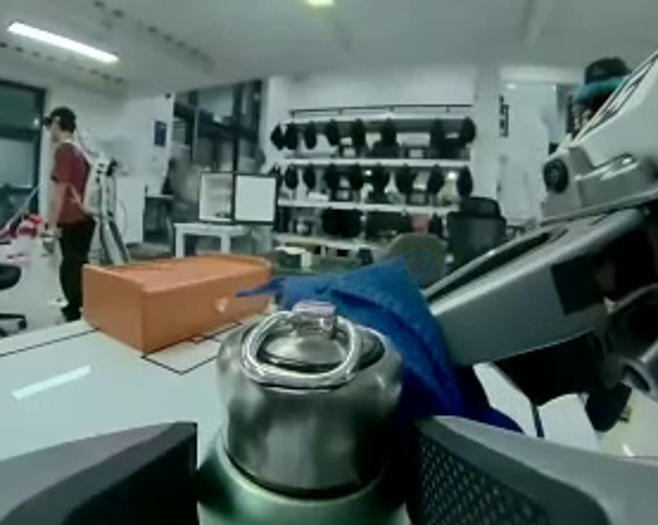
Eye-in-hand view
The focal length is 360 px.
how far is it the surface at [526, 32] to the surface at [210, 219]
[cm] 354.2 centimetres
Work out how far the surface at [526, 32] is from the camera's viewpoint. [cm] 286.8 centimetres
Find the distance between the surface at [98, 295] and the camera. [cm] 41.2 centimetres
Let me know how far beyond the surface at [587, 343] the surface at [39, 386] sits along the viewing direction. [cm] 12.3 centimetres
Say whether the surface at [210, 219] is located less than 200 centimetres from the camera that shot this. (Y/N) N
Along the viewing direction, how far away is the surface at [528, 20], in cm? 268.3 centimetres
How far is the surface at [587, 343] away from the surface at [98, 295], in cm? 49.4 centimetres
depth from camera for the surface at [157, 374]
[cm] 34.0 centimetres
